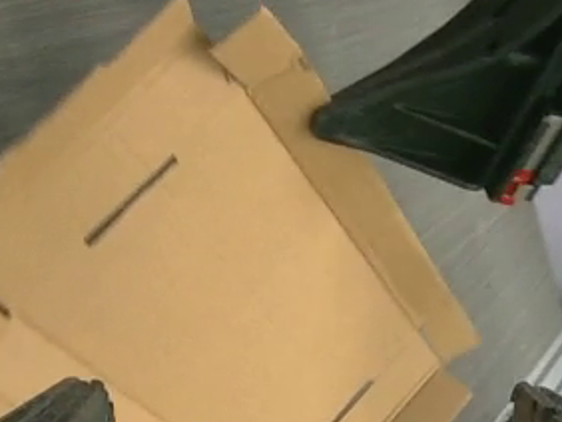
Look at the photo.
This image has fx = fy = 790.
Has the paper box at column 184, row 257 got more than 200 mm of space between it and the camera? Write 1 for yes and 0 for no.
1
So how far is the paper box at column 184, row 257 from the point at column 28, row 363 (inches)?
Approximately 3.0 in.
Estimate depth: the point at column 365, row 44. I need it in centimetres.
59.3 cm or so.
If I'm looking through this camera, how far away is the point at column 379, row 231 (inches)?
Around 14.9 in.
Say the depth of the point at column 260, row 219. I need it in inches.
Depth: 13.8 in.
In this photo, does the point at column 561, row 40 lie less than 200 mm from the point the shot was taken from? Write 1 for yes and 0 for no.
0
